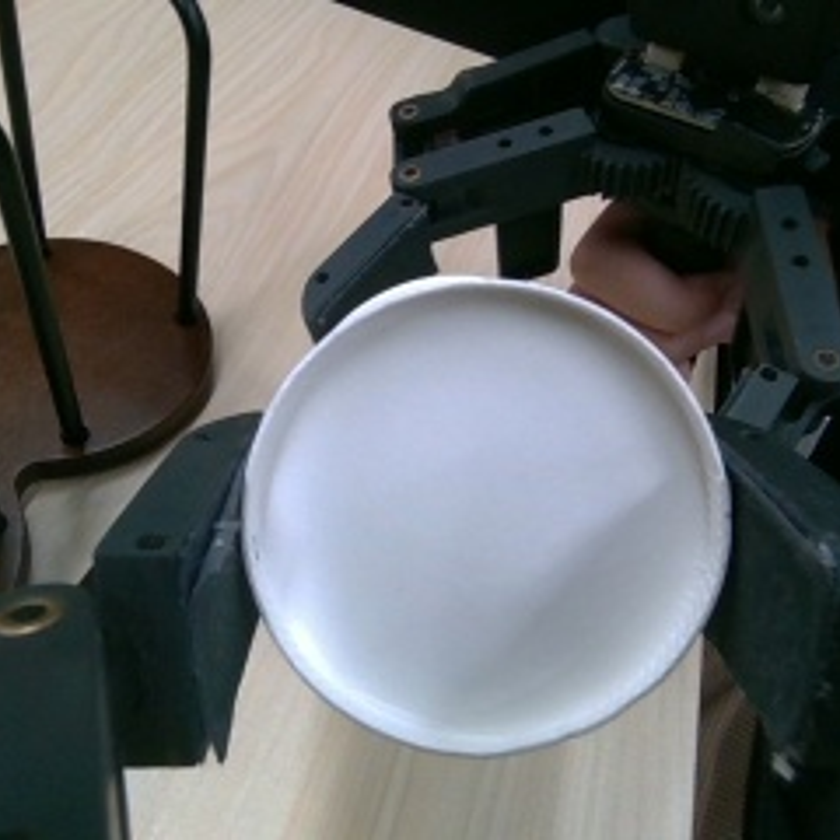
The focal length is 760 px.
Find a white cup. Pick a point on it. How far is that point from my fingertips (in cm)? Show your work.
Where the fingertips would meet: at (464, 470), depth ≈ 11.4 cm
White cup: at (488, 488), depth ≈ 8.5 cm
Forward = object depth - fingertip depth = 8.5 - 11.4 = -2.9 cm
Right of the fingertips ≈ 0.0 cm
Down from the fingertips ≈ 0.0 cm
Total distance = √(forward² + right² + down²) = √((-2.9)² + 0.0² + 0.0²) = 2.9 cm
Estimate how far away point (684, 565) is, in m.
0.084
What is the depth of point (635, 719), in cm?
23.2
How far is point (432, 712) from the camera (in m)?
0.085
